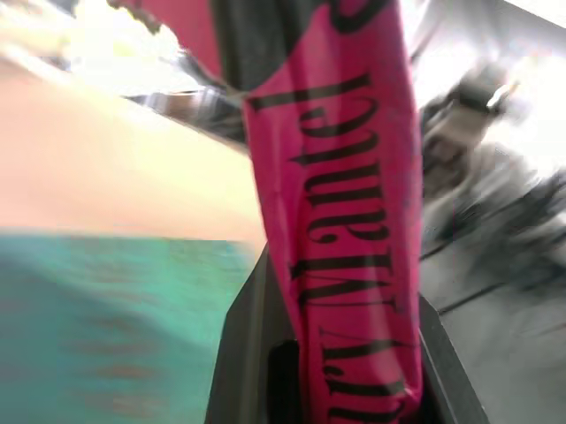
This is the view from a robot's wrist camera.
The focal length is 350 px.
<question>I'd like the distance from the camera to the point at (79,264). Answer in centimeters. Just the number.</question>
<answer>21.4</answer>
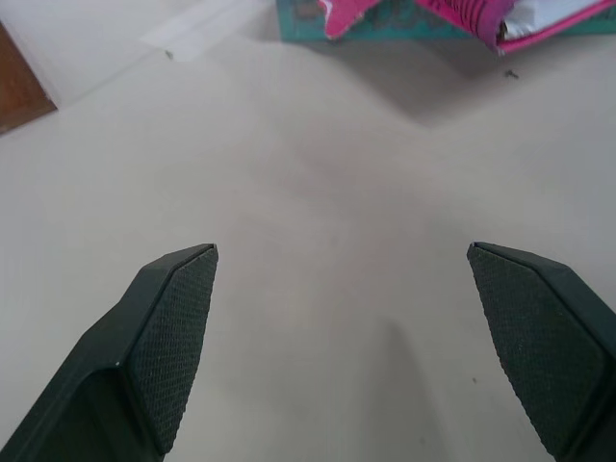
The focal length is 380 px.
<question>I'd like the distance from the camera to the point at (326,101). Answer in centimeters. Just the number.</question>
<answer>18.6</answer>
